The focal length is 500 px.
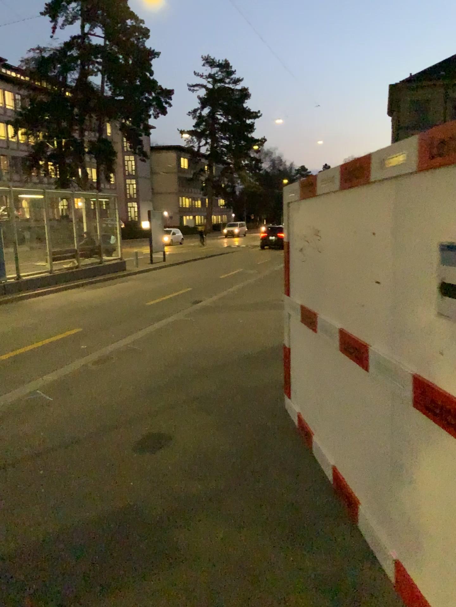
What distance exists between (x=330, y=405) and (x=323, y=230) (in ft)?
3.98

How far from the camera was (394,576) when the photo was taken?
2.44m

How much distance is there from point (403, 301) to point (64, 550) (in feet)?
7.51

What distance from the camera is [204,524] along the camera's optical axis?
3033mm

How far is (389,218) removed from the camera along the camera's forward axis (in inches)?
93.0

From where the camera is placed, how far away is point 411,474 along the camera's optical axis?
224 cm

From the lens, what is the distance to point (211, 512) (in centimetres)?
315

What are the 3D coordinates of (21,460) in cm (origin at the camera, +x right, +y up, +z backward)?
(-159, -126, -390)

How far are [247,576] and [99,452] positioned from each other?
1.82 m

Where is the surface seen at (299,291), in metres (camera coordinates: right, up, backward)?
(0.58, 0.04, -4.07)

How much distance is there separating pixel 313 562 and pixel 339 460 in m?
0.77

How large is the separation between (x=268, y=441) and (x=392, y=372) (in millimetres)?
1959

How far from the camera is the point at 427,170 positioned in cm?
199

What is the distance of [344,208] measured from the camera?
3025 mm

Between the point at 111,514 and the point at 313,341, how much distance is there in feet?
6.04

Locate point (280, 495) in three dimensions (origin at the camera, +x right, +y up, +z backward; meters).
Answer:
(0.35, -1.30, -3.31)

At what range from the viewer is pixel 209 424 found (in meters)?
4.50

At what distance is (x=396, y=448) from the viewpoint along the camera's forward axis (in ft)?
7.83
